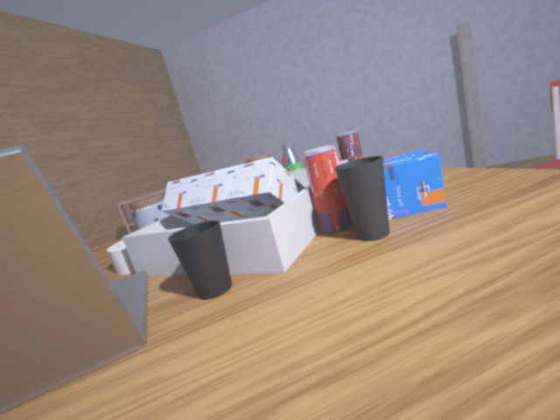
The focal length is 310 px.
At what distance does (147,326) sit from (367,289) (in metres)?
0.254

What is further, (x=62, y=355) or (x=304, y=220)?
(x=304, y=220)

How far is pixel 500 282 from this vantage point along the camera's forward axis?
0.877ft

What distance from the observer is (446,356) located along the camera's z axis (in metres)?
0.208

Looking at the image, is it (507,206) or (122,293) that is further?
(122,293)

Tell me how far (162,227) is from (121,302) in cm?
33.4

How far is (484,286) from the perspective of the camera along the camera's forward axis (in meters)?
0.268

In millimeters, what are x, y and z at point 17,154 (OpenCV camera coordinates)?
(-150, -32, 176)

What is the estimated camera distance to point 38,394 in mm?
284

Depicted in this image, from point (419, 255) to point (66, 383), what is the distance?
38.4 cm

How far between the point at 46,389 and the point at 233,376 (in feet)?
0.616

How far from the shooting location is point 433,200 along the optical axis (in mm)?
470

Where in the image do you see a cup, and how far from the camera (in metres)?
(366,196), 0.402 metres

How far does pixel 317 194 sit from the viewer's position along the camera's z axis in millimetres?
486

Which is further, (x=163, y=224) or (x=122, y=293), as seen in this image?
(x=163, y=224)

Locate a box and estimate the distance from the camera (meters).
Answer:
(231,192), 0.485 meters

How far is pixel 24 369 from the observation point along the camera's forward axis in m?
0.263

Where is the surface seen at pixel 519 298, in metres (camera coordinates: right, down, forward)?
(0.188, 0.070, 0.242)

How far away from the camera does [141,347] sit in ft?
1.036

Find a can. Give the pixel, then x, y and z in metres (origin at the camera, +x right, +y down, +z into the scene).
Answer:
(326, 189), at (0.072, -0.032, 0.475)
